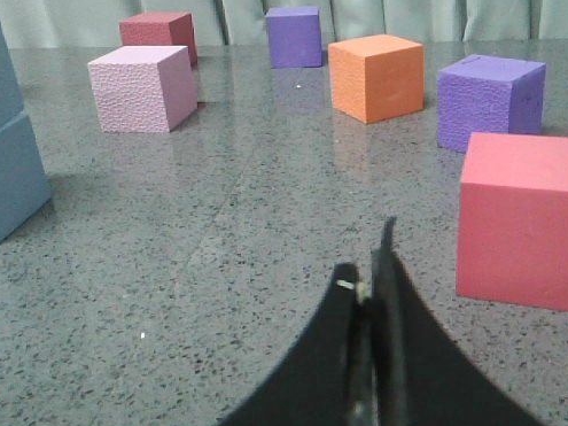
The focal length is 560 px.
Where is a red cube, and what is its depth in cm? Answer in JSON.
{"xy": [537, 196], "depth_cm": 23.5}
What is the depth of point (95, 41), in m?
0.80
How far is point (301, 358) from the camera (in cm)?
7.9
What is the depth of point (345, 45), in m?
0.49
